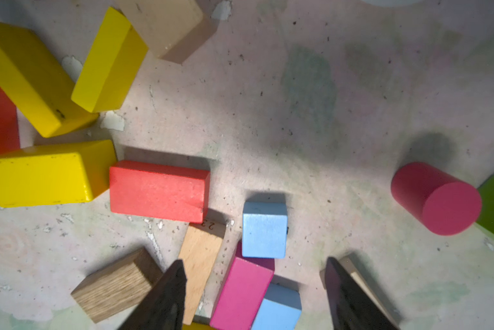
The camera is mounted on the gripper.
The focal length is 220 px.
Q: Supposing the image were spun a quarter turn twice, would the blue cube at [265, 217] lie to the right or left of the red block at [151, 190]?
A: left
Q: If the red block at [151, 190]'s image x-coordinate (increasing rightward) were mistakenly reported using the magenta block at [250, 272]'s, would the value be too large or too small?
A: too large
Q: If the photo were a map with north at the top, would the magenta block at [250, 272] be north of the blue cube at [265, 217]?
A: no
